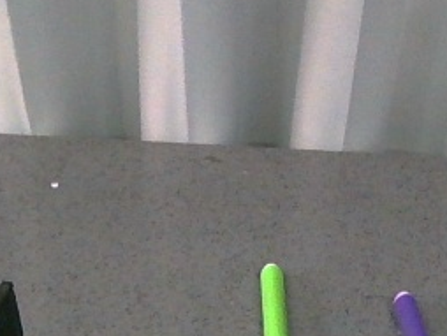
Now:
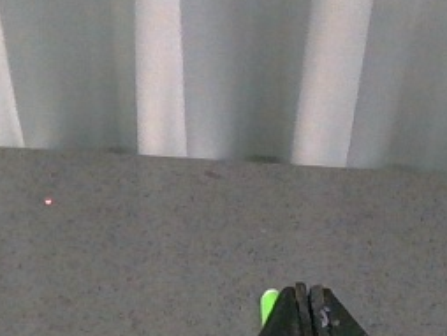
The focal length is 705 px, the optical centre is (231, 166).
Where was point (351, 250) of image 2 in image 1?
[347, 228]
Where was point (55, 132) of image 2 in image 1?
[61, 120]
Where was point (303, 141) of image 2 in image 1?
[302, 126]
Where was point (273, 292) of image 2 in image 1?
[272, 267]
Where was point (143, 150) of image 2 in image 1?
[146, 136]
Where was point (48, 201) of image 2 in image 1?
[54, 184]
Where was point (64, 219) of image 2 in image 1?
[70, 201]
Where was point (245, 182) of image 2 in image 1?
[245, 166]
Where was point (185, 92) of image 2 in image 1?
[186, 79]
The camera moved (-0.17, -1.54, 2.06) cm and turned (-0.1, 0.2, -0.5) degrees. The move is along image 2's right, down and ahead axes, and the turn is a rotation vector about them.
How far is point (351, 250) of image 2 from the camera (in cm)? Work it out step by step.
Match in image 1: (347, 228)
Lens distortion: small
With the camera's turn undone = (347, 228) rotated by (0.1, -0.2, 0.5) degrees = (344, 228)
Shift in y = 228 - 250 = -22 px
Pixels from centre = 228 - 166 = 62 px
Depth = (focal length * move down - pixels from centre * move ahead) / shift = (705 * (-1.54) - 62 * 2.06) / (-22) = (-1085.7 - 127.72) / (-22) = -1213.42 / (-22) = 55.2 cm
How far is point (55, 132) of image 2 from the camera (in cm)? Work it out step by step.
Match in image 1: (61, 120)
Lens distortion: small
With the camera's turn undone = (61, 120) rotated by (0.1, -0.2, 0.5) degrees = (59, 117)
Shift in y = 117 - 132 = -15 px
Pixels from centre = 117 - 166 = -49 px
Depth = (focal length * move down - pixels from centre * move ahead) / shift = (705 * (-1.54) - (-49) * 2.06) / (-15) = (-1085.7 - (-100.94)) / (-15) = -984.76 / (-15) = 65.7 cm
